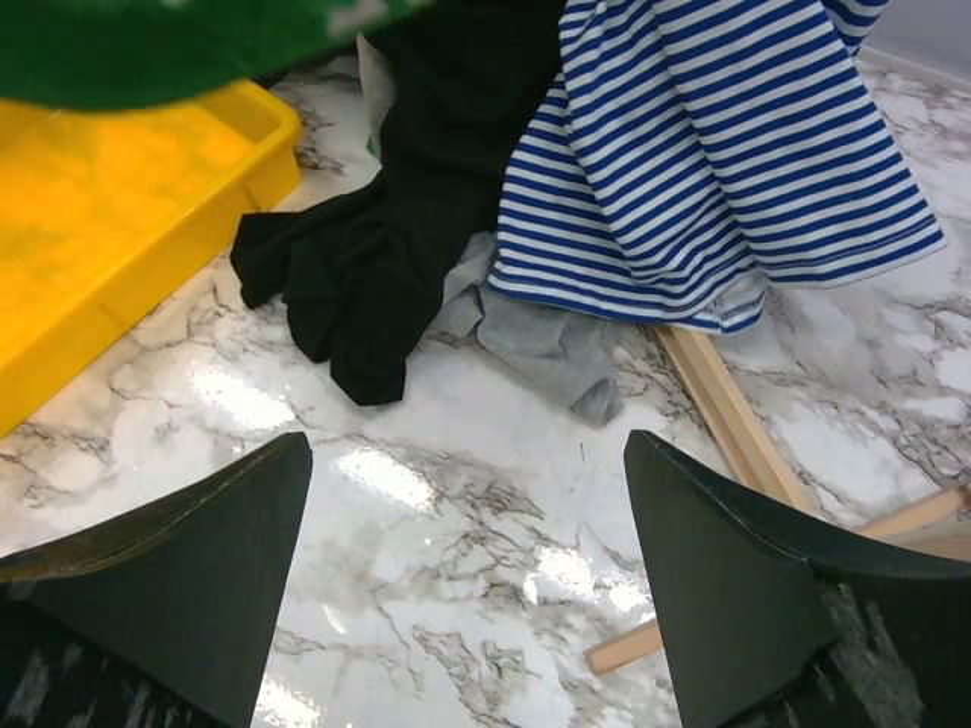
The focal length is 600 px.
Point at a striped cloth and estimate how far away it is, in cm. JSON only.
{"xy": [706, 160], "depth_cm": 32.4}
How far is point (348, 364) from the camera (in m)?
0.374
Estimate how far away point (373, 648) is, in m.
0.338
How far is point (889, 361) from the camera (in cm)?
40.9
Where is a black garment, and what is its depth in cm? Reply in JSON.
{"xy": [358, 264], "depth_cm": 36.2}
